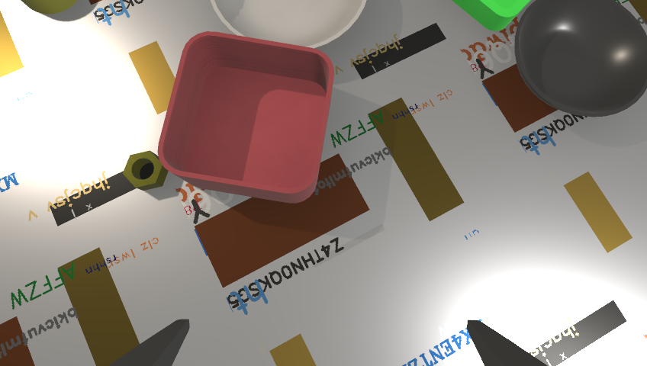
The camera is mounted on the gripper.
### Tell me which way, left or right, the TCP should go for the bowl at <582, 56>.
Right

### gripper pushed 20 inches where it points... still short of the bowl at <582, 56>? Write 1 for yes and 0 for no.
0

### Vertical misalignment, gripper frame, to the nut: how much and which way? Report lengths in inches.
1.0 inches up

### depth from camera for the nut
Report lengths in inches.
About 11.1 inches

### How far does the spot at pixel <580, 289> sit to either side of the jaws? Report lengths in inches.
7.6 inches right

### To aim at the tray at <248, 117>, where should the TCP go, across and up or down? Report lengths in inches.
2.5 inches left / 2.4 inches up

